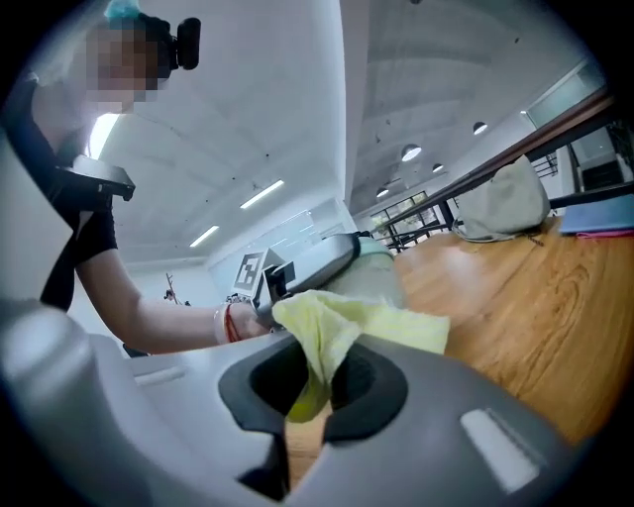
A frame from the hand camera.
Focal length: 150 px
Roughly how far is the point at column 192, row 282 from the point at column 200, row 198 in the actual scene?
a. 26669 millimeters
b. 12570 millimeters
c. 5924 millimeters
d. 2792 millimeters
Answer: d
Roughly how far is the point at column 451, row 283 from the point at column 373, row 350 in the actual scene?
a. 359 millimeters
b. 184 millimeters
Answer: a
Roughly how far is the point at column 447, row 240 from the point at column 361, row 209 in the actual scene?
a. 2852 millimeters
b. 5750 millimeters
c. 1414 millimeters
Answer: b
Which is more close to camera, the point at column 192, row 282 or the point at column 373, row 350?
a. the point at column 373, row 350
b. the point at column 192, row 282
Answer: a
Give me the range from the camera to the point at column 451, row 283.
a. 280 millimeters
b. 609 millimeters
c. 1326 millimeters
Answer: a
